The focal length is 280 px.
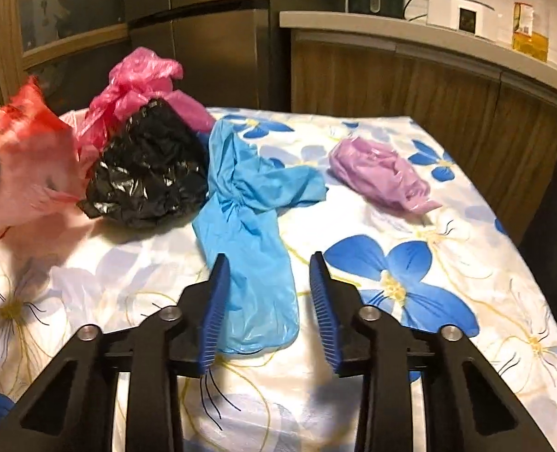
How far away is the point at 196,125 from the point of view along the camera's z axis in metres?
0.187

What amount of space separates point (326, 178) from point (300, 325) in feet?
0.445

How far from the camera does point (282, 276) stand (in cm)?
14.3

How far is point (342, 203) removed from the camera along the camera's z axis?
205 mm

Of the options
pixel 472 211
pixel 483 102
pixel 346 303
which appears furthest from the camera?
pixel 483 102

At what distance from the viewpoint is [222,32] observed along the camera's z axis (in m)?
0.659

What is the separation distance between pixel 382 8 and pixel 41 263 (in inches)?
43.04

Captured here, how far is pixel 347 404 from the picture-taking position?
102 mm

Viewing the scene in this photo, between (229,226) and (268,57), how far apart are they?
2.369 ft

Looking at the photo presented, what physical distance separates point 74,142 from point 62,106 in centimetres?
113.7

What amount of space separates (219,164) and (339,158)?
0.100m

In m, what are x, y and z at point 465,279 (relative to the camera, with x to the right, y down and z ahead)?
(0.124, 0.039, 0.154)

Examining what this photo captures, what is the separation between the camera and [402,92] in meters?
0.634

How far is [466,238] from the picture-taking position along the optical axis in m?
0.188

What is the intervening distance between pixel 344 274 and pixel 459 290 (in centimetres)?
7.8

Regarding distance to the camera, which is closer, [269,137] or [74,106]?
[269,137]

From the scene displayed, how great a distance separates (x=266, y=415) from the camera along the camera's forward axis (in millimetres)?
100

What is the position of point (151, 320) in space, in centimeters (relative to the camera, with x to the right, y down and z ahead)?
(-3.7, 2.9, 7.4)

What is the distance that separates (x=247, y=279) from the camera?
0.445ft

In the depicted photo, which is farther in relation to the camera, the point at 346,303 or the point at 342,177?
the point at 342,177

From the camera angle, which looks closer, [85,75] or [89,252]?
[89,252]

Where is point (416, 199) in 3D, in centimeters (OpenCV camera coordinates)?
(10.5, -1.8, 19.6)

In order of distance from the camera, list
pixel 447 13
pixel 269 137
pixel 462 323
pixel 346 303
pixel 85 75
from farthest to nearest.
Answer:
pixel 85 75 → pixel 447 13 → pixel 269 137 → pixel 462 323 → pixel 346 303
